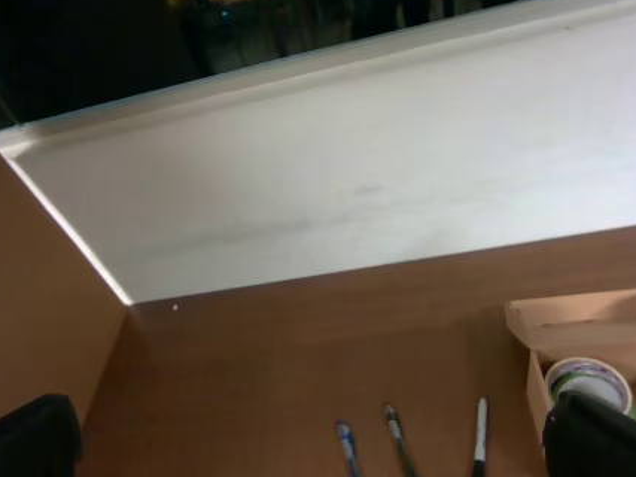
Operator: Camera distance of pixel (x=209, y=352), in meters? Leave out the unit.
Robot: 0.838
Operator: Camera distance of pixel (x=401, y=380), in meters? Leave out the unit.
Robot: 0.705
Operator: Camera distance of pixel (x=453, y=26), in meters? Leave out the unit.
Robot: 0.630
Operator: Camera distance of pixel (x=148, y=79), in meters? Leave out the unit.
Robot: 0.768
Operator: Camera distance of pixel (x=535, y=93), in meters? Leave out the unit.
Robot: 0.659
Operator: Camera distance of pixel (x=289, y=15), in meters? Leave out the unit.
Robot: 0.706
